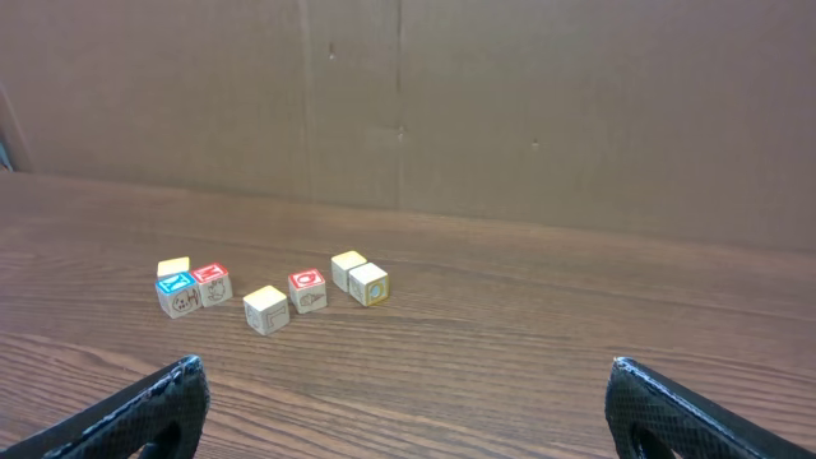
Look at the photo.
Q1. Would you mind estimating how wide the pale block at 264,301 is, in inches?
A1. I'd put it at 1.6 inches.

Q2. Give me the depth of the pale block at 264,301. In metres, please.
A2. That's 0.385 metres.

